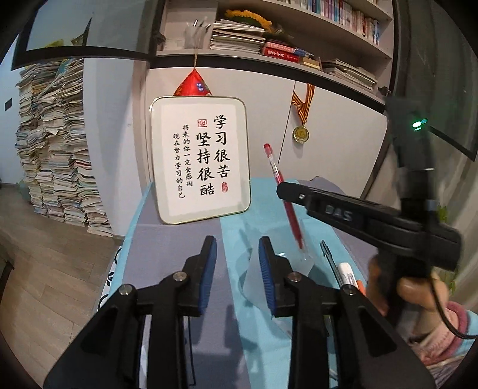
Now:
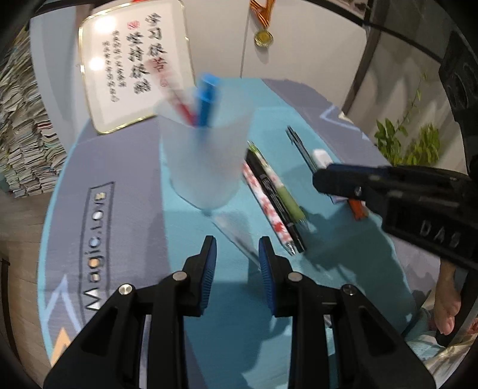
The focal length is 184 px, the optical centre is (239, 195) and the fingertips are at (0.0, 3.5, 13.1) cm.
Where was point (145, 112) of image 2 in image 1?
[208, 214]
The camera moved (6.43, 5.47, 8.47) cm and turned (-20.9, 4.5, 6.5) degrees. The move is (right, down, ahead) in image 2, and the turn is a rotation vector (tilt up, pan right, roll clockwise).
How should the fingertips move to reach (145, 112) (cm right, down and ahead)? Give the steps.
Same point in image 1: (208, 214)
Lens distortion: too large to triangulate
Estimated depth ≈ 25.5 cm
Right of the camera ≈ -15.8 cm
Down from the camera ≈ -13.7 cm
Offset = (right, down, depth) - fingertips = (-15.8, -13.7, 25.5) - (0.0, 3.5, 13.1) = (-15.8, -17.2, 12.4) cm
Between the fingers? no
